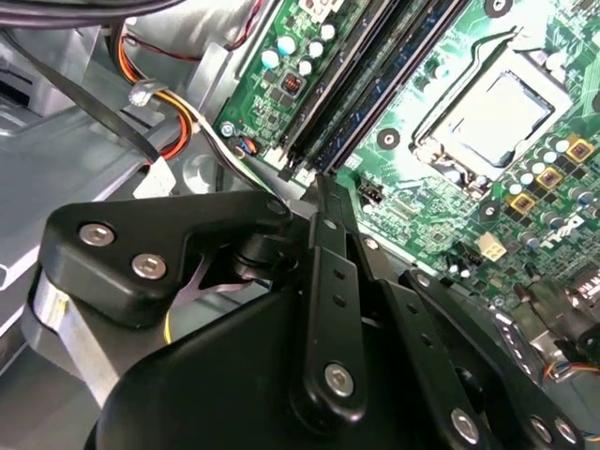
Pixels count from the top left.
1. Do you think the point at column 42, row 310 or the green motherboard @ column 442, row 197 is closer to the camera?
Going with the point at column 42, row 310.
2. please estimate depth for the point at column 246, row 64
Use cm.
Its depth is about 18.7 centimeters.
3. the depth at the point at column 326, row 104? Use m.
That's 0.176 meters.
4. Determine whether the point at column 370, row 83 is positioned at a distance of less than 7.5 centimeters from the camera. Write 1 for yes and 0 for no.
0
